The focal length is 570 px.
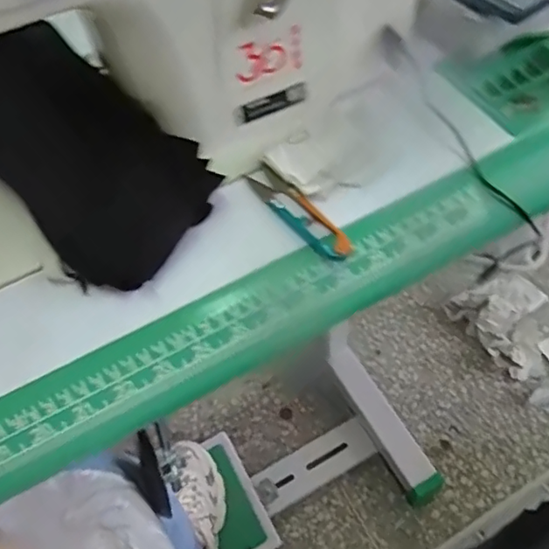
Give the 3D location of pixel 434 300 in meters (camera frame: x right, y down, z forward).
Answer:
(0.337, 0.054, 1.192)

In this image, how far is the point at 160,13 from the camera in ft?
1.08

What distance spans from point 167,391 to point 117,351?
38 millimetres

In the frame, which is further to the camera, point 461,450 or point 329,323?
point 461,450

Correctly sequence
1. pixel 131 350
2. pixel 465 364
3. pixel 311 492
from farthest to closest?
pixel 465 364
pixel 311 492
pixel 131 350

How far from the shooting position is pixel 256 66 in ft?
1.25

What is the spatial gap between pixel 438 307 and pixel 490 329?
0.12m

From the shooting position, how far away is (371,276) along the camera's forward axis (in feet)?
1.22

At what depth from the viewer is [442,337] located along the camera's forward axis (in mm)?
1147

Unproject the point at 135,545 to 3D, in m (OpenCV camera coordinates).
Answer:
(-0.112, 0.218, 0.457)

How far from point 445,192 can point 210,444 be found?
2.438 ft

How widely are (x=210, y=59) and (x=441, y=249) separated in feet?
0.65

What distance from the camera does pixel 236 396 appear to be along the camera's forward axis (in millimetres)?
1117

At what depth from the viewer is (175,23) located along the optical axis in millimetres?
338

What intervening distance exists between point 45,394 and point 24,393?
12mm

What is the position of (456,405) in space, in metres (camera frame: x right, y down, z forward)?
(0.342, 0.245, 1.064)

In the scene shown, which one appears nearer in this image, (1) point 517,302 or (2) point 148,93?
(2) point 148,93

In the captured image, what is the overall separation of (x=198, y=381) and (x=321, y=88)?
231mm

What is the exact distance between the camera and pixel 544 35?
45.8cm

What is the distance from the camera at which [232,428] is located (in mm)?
1092

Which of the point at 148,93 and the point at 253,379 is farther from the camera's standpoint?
the point at 253,379

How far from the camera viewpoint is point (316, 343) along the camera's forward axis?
1119mm

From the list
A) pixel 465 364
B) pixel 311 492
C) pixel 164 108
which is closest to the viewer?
pixel 164 108
